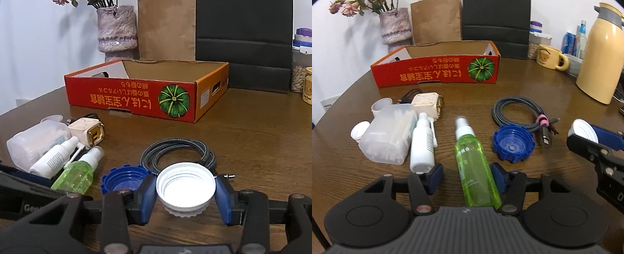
> Estimate how far from the lens the white lid seen at <185, 188> is. [millimeters] No need to be exact.
143
> Tell me if the surface at <123, 143> is farther away than the surface at <128, 118>. Return a boolean.
false
> Tell me which of the surface at <88, 119> and the surface at <75, 2> is more distant from the lens.
surface at <75, 2>
> How much is the distance from the white lid seen at <185, 188> to the surface at <88, 119>, in millimeters? No need to be exact.
260
> Find the distance between the surface at <131, 201> and the camera. [millimeters] No need to be exact.
103
> The surface at <112, 121> and the surface at <207, 39>: which of them is farther from the lens?
surface at <207, 39>
> If I drew a straight line from the surface at <123, 143> to the surface at <112, 121>, how long would it be, in millimeters? No need to be exact.
96
> Could you work out the distance between the surface at <207, 39> and the surface at <75, 2>, in millimeters? No need to be exact.
456
